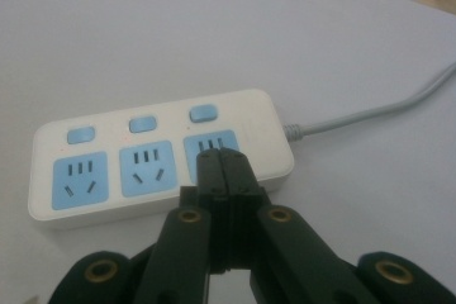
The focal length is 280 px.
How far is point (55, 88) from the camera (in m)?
0.24
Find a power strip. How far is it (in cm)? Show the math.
Pixel: (113, 165)
Edge pixels: (30, 180), (284, 137)
Span in pixels = sqrt((284 - 30)^2 + (180 - 137)^2) = 258 px
Real span ≈ 16.4 cm
Distance = focal length * real span / span in pixels = 280 * 16.4 / 258 = 17.8 cm
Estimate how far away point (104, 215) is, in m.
0.17
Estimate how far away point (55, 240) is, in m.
0.18
